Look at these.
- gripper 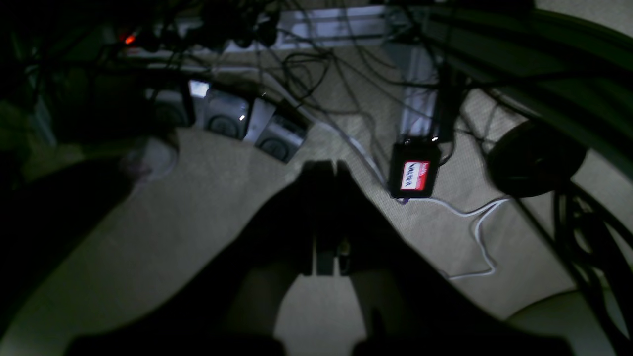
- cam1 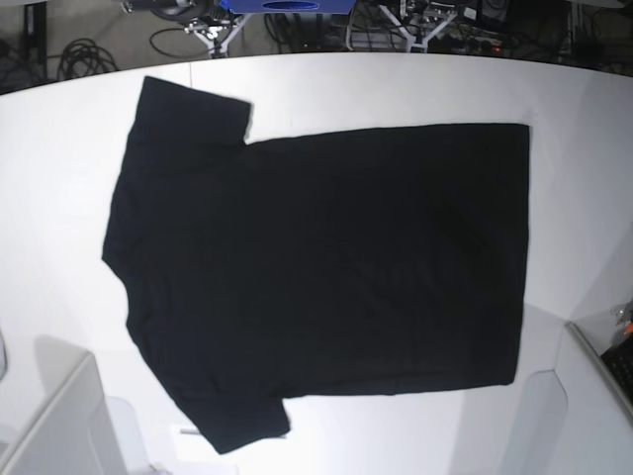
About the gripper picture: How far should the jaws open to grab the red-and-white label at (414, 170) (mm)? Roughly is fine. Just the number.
59
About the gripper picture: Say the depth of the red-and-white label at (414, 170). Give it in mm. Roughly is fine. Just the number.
631
